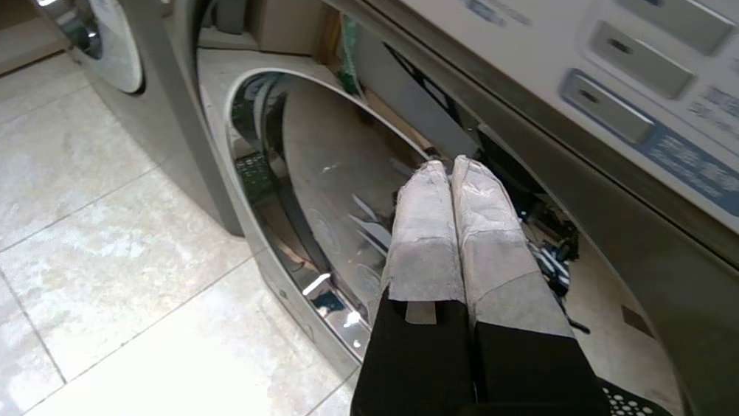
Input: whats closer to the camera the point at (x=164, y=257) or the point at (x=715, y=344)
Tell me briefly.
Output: Closer: the point at (x=715, y=344)
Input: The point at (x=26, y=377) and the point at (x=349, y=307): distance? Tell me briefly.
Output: Straight line: 70.4 cm.
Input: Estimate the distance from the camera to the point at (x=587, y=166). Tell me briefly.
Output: About 15.7 cm from the camera.
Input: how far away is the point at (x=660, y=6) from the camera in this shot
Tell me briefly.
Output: About 10.6 cm from the camera.
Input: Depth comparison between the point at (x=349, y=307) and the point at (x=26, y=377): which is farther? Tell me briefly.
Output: Looks like the point at (x=26, y=377).
